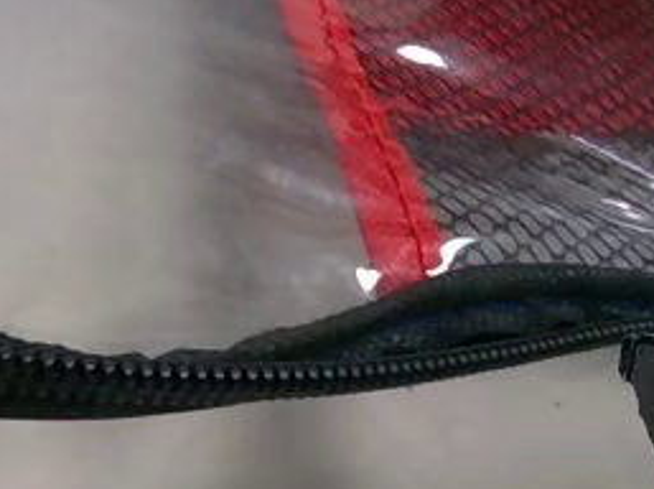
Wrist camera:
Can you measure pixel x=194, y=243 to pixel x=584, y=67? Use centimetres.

I'd say 8 cm.

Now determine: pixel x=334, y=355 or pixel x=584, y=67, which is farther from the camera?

Pixel x=584, y=67 is farther.

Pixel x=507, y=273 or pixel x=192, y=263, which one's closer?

Pixel x=507, y=273, by the look of it.

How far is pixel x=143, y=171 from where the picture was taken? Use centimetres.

The camera is 15 cm from pixel x=143, y=171.

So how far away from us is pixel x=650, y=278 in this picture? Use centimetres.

I'd say 14 cm.

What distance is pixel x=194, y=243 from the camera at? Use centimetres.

Estimated at 14 cm.

